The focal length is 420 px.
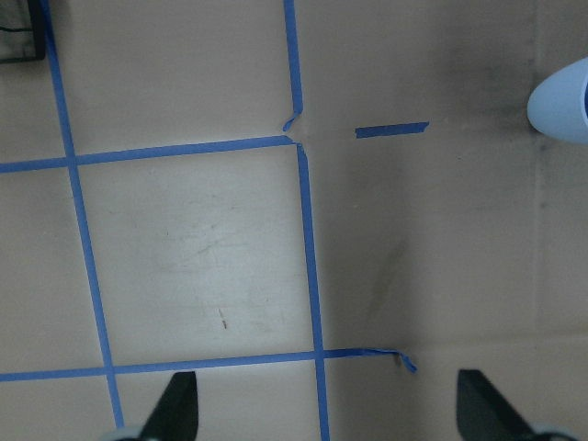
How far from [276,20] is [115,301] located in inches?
13.54

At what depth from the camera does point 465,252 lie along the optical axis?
0.453 meters

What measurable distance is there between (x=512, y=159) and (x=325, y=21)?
234 mm

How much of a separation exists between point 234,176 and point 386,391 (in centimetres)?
29.7

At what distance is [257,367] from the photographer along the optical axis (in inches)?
19.05

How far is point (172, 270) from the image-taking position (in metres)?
0.465

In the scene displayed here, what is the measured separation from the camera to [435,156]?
0.435m

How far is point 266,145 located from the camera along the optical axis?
43.7cm

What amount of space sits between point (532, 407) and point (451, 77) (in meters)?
0.380

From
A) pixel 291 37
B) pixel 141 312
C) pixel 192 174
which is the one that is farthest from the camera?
pixel 141 312

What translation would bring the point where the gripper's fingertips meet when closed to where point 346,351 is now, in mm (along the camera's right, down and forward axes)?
(43, 89, 317)

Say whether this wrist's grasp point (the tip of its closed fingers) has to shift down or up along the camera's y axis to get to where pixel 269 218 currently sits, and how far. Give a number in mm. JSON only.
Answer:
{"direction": "up", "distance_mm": 60}

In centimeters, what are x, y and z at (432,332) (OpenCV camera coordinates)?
(14.9, 12.4, 47.1)

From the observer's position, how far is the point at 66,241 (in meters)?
0.461

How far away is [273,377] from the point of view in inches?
19.13

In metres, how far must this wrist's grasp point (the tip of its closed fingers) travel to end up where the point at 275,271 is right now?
0.304

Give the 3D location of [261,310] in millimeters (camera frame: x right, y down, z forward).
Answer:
(-41, 101, 471)

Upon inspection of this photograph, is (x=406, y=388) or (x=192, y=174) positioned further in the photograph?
(x=406, y=388)

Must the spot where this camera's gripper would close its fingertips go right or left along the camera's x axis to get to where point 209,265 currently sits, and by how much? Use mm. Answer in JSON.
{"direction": "left", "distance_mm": 109}

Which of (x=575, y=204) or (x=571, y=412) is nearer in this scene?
(x=575, y=204)

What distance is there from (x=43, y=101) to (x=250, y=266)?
27.2 centimetres

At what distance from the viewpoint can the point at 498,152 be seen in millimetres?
433

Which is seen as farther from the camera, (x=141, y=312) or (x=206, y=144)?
(x=141, y=312)

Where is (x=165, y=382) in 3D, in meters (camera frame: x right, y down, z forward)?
(-0.152, 0.188, 0.490)

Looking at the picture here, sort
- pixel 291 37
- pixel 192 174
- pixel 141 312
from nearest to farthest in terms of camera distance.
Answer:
1. pixel 291 37
2. pixel 192 174
3. pixel 141 312

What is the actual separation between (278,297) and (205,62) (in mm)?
257

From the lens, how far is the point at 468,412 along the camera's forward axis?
136mm
